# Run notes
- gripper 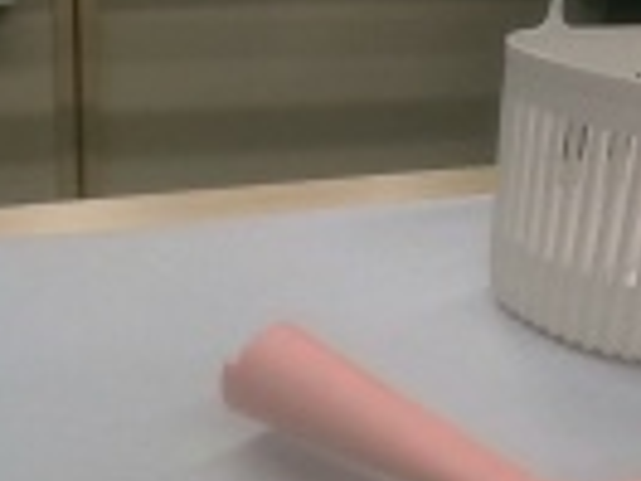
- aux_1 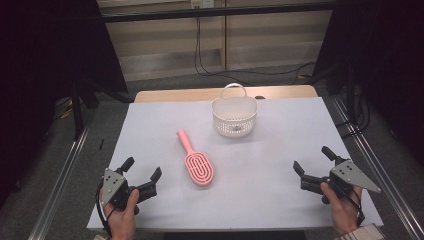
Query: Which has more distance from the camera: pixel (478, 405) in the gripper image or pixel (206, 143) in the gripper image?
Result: pixel (206, 143) in the gripper image
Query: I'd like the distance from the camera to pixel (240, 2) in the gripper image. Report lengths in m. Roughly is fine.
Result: about 1.6 meters
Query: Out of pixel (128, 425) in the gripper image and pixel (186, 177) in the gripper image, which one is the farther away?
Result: pixel (186, 177) in the gripper image
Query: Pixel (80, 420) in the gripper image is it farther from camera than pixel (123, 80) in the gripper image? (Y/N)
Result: N
